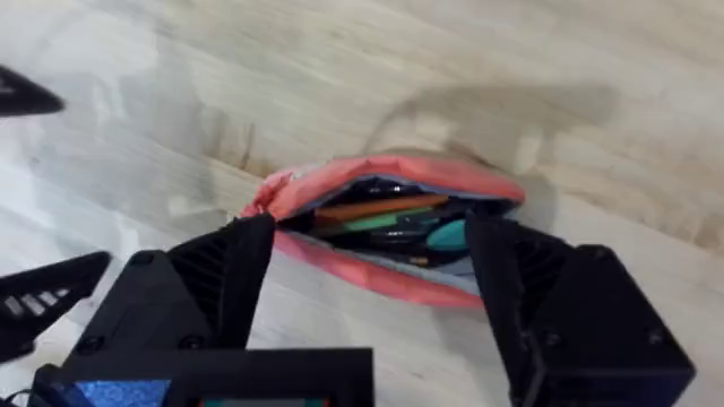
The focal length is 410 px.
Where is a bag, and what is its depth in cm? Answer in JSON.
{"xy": [335, 188], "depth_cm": 29.7}
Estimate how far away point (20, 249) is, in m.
0.45
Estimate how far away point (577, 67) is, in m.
0.34
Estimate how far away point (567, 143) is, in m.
0.35
